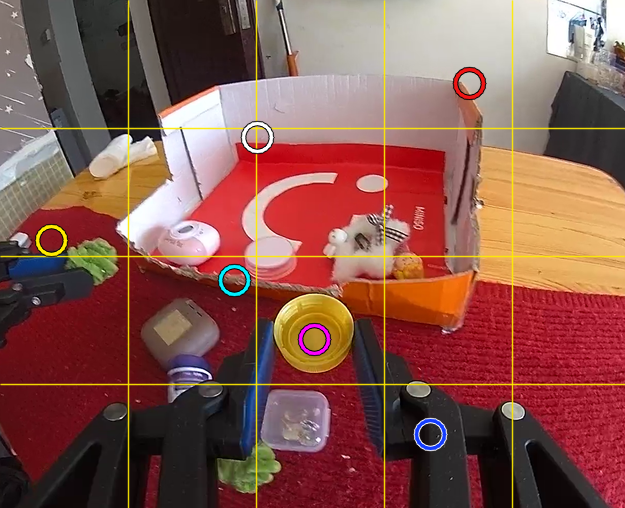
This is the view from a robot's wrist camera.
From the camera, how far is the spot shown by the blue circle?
6.0 cm.
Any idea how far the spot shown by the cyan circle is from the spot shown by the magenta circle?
7.7 cm.
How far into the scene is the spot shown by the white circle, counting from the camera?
36.7 cm.
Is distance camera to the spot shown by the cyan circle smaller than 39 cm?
Yes.
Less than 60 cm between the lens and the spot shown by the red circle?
No.
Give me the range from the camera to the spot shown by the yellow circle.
33.9 cm.
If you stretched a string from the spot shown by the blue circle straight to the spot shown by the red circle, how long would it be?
138.0 cm.
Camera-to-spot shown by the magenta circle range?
12.2 cm.
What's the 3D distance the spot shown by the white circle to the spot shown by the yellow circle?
32.7 cm.
